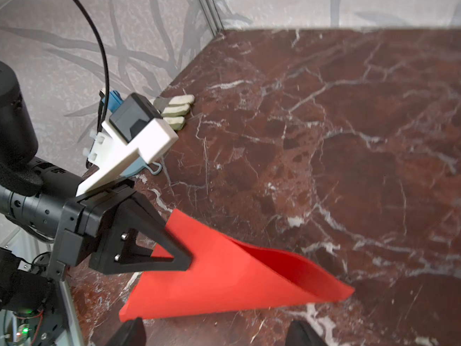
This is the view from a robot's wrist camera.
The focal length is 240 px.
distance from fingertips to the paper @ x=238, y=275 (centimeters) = 11.7
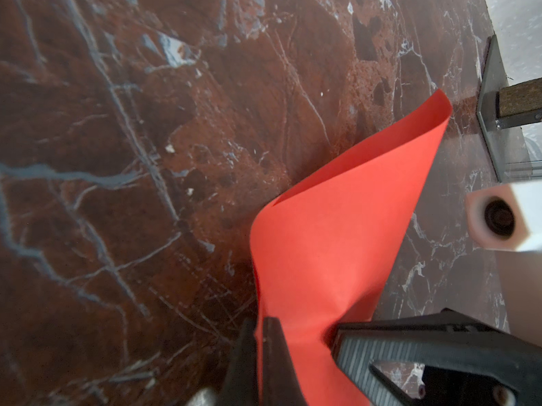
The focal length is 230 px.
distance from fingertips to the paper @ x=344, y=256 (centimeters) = 5.5
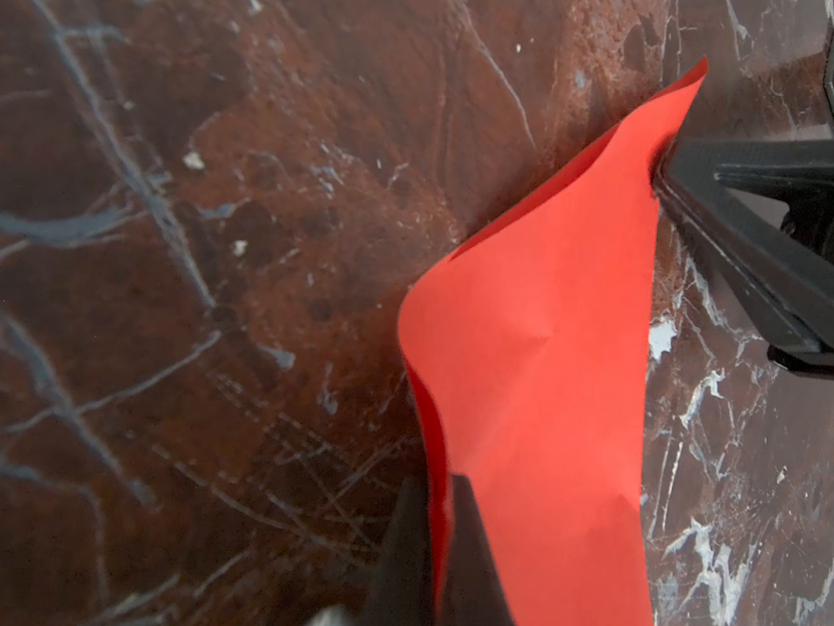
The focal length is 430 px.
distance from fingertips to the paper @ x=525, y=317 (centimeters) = 4.6
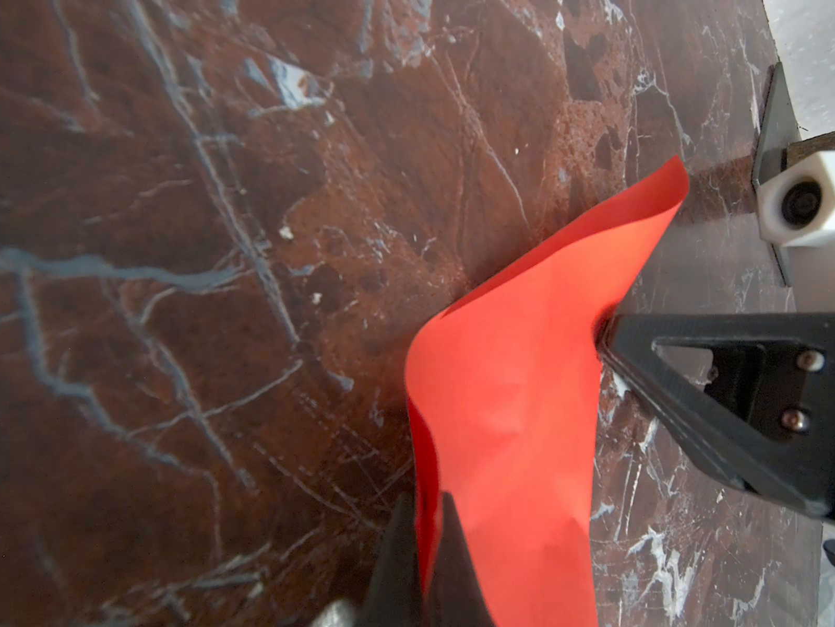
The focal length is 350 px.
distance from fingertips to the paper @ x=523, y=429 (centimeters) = 4.3
